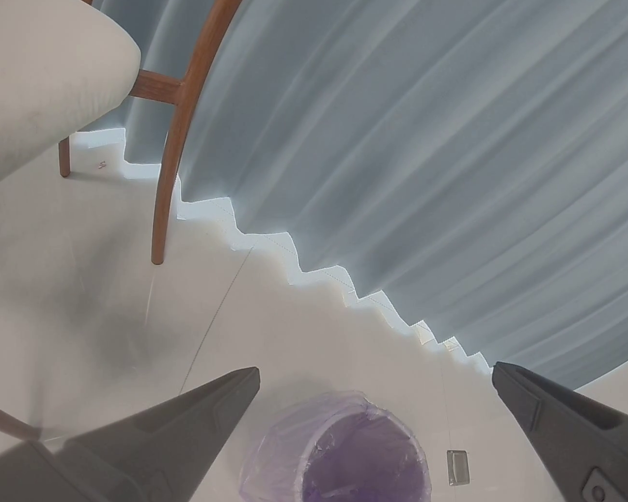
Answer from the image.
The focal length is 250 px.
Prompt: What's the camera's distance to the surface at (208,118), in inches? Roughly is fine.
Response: approx. 20 in

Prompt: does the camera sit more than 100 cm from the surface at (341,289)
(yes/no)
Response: no

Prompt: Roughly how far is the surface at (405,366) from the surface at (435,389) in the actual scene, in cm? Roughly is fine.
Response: approx. 16 cm

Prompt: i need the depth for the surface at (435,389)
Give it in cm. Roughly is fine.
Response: approx. 74 cm

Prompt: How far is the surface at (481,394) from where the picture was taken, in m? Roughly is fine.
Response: approx. 0.85 m

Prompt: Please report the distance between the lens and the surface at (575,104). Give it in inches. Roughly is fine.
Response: approx. 12 in

